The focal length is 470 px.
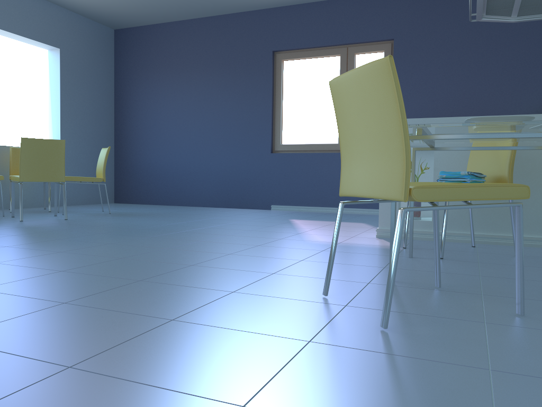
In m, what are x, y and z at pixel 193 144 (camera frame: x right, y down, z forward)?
(-1.04, -0.79, 6.31)

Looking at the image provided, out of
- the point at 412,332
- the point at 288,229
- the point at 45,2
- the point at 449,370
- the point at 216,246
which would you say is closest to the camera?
the point at 449,370

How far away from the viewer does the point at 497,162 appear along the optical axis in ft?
8.30

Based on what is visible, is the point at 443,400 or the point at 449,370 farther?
the point at 449,370

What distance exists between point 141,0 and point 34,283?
4.85m

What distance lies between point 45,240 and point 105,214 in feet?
6.51

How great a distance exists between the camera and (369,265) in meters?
2.14

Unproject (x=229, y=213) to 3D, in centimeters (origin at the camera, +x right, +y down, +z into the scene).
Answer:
(-46, 11, 525)

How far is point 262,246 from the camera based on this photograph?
270 cm

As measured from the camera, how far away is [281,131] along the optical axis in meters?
5.87

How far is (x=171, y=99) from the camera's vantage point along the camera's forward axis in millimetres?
6428

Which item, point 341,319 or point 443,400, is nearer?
point 443,400

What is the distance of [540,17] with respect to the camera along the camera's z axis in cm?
329

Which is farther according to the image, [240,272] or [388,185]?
[240,272]

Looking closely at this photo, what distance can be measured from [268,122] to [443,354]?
5.04 metres

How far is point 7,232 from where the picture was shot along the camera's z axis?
10.3 feet

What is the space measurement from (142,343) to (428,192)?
31.7 inches

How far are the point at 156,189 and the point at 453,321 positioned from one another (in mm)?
5718

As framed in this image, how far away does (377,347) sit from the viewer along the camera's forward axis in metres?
1.08

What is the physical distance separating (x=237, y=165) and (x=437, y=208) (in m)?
4.94

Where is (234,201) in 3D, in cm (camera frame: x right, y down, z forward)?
(-48, -3, 611)

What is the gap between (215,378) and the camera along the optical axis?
0.90 meters

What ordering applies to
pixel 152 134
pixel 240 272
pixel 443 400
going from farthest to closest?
pixel 152 134, pixel 240 272, pixel 443 400
